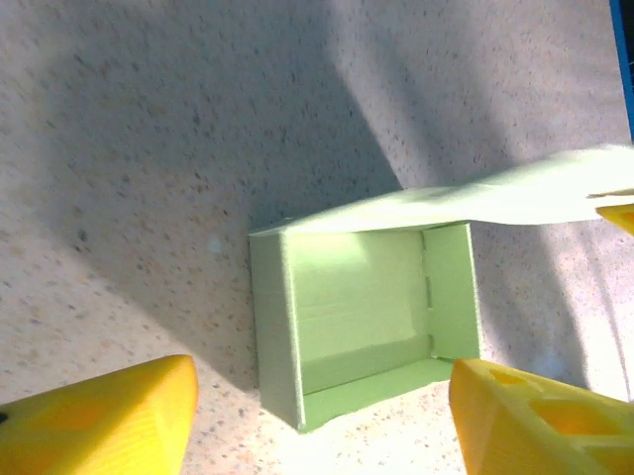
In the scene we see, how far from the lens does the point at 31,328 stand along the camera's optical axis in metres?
0.168

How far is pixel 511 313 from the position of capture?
0.362m

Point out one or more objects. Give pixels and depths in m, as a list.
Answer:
- tray (357, 308): 0.262 m

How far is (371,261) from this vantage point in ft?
0.895

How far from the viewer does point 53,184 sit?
0.177 m

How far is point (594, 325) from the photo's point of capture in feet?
1.480

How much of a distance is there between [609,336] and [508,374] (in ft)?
1.684

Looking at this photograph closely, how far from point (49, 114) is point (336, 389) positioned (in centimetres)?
21.6

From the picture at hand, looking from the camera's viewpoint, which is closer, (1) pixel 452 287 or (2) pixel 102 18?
(2) pixel 102 18

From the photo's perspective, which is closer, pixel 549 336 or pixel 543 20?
pixel 549 336

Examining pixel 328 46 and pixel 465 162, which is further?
pixel 465 162

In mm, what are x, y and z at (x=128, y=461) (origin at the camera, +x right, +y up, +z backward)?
(-32, -38, -65)

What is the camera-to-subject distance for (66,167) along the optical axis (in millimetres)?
180

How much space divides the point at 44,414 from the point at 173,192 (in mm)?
153

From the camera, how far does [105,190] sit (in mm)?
188

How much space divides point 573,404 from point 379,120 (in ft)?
0.832

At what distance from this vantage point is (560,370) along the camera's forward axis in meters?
0.400

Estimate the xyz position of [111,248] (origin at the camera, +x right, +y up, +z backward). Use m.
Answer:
(-0.100, -0.006, -0.187)
